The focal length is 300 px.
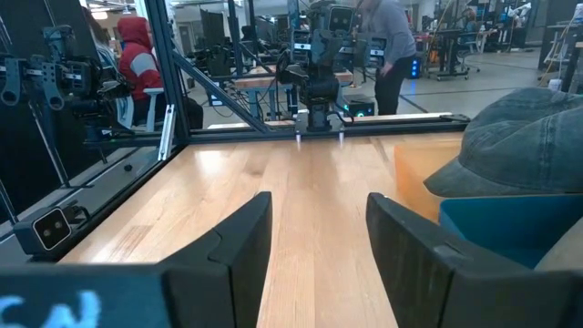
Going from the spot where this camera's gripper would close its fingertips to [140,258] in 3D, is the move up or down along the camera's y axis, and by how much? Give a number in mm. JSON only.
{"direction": "down", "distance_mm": 104}

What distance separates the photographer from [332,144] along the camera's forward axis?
70.8 cm

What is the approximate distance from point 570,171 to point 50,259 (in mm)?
644

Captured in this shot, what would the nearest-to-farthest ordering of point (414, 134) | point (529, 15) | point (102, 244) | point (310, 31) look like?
point (102, 244), point (310, 31), point (414, 134), point (529, 15)

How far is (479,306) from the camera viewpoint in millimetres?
52

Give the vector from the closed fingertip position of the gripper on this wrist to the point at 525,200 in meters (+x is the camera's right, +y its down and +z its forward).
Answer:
(0.244, 0.022, 0.208)

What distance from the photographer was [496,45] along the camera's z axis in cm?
407.3

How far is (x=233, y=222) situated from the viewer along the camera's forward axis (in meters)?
0.08

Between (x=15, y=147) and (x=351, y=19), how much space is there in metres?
2.90

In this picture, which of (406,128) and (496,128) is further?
(406,128)

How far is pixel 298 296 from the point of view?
30.5 centimetres

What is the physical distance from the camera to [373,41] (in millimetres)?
567

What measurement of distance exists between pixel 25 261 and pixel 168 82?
48.1 cm

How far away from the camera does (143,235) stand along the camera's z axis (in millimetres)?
427

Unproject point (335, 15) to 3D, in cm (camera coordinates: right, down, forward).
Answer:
(8.5, -28.1, 55.5)

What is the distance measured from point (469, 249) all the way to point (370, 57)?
1.839ft

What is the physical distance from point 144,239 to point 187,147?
15.57 inches

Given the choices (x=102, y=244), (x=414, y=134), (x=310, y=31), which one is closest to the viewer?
(x=102, y=244)

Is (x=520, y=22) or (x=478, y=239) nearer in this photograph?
(x=478, y=239)

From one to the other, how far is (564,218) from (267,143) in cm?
57.5

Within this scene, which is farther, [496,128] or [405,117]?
[405,117]

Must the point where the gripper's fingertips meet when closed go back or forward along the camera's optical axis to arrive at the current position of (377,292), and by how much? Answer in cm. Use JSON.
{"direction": "forward", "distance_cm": 19.3}

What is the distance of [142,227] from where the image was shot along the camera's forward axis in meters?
0.45

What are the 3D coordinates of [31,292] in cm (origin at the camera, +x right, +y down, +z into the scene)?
(-3.1, 1.5, 3.5)

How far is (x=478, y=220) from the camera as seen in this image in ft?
1.08

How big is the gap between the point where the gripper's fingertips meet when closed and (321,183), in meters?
0.42

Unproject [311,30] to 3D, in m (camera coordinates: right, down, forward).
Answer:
(0.041, -0.259, 0.572)
